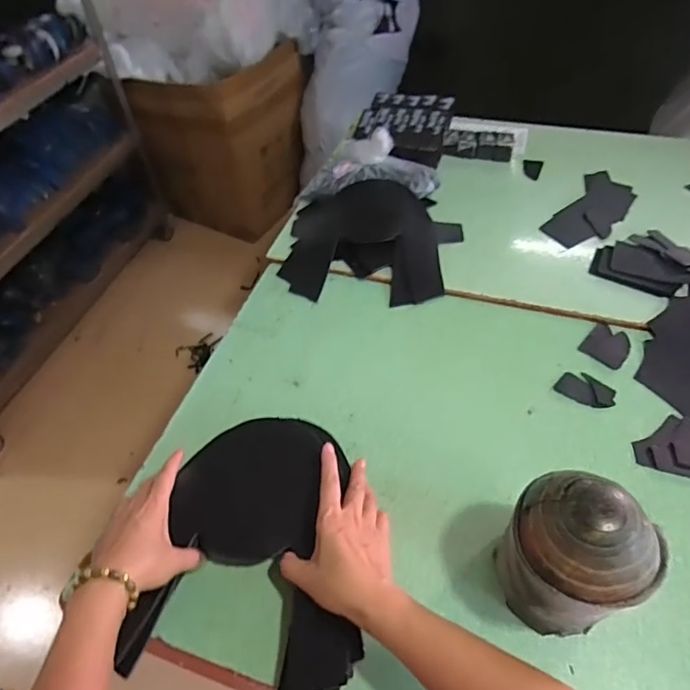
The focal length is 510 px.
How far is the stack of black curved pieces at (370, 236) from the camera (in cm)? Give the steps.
Edges: (291, 233), (462, 233)
Physical span ~ 27.5 cm
Span in the image = 462 - 291 = 171 px
Depth = focal length * physical span / span in the image = 510 * 27.5 / 171 = 82.0 cm
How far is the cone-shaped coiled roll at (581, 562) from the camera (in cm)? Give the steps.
Edges: (494, 552), (668, 552)
Physical span ~ 14.8 cm
Span in the image = 668 - 494 = 174 px
Depth = focal length * physical span / span in the image = 510 * 14.8 / 174 = 43.4 cm
